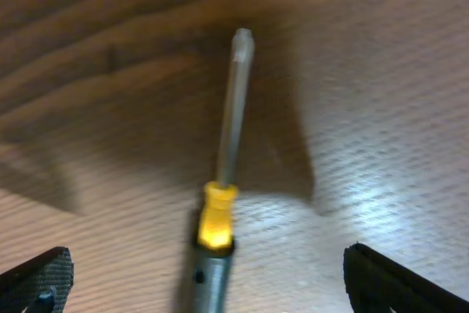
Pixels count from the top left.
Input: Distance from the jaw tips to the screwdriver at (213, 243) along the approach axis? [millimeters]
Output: 17 mm
